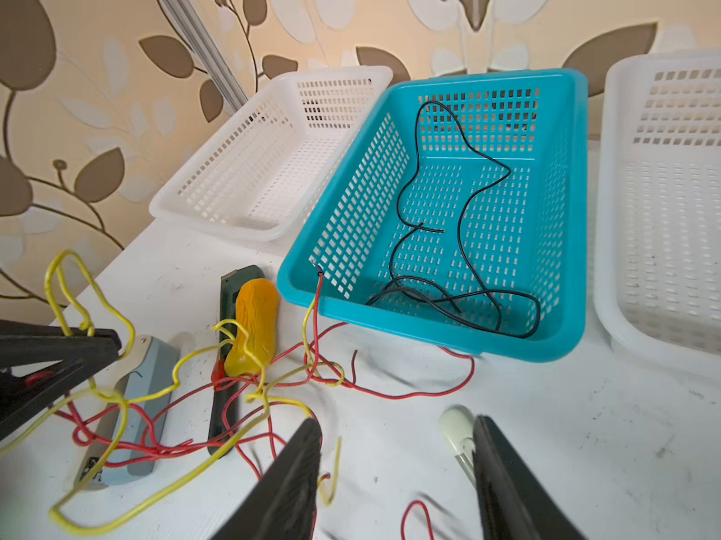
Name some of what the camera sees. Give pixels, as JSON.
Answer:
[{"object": "box cutter", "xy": [455, 430]}]

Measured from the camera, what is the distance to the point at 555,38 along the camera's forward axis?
0.365m

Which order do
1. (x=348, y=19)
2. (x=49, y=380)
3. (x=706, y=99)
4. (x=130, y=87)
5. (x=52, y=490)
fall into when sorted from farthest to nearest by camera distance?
(x=130, y=87)
(x=348, y=19)
(x=52, y=490)
(x=706, y=99)
(x=49, y=380)

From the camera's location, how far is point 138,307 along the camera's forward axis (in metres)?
0.521

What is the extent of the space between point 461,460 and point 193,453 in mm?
374

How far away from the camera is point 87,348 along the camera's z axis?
20.6cm

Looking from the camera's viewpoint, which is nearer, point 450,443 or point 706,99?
point 450,443

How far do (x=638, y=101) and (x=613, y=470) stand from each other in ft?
1.229

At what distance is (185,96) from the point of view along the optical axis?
712mm

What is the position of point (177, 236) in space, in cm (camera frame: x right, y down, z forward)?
(-32.6, -5.8, 59.4)

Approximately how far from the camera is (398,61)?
1.650 ft

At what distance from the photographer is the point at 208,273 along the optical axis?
51.1 centimetres

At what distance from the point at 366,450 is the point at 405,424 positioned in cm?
4.3

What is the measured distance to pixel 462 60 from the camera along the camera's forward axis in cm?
44.6

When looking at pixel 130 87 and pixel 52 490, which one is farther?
pixel 130 87

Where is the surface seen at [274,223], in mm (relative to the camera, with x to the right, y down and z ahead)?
(-137, -73, 517)

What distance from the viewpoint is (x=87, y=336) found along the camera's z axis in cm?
20.9

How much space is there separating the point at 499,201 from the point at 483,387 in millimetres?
232
